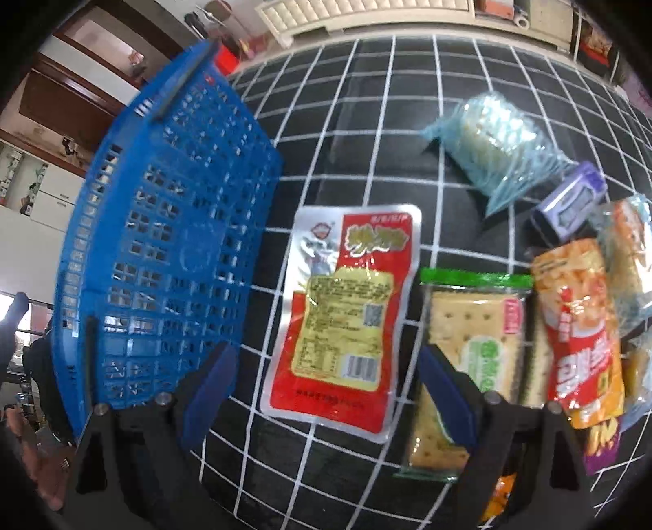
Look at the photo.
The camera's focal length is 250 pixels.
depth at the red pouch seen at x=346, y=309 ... 14.7 centimeters
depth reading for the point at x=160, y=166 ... 10.5 centimeters
